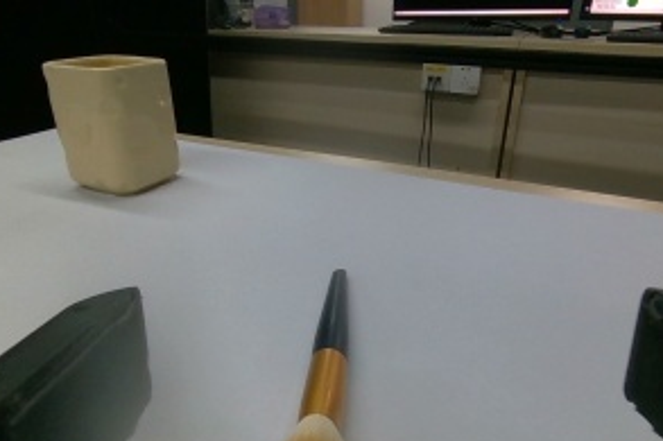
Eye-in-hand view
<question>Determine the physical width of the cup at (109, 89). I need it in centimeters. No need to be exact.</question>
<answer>About 10 centimeters across.</answer>
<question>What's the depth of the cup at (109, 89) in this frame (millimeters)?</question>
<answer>I'd say 394 millimeters.</answer>
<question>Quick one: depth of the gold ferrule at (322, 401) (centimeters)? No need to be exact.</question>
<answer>Roughly 19 centimeters from the viewpoint.</answer>
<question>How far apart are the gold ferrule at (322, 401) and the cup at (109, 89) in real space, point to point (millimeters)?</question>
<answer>Just about 334 millimeters.</answer>
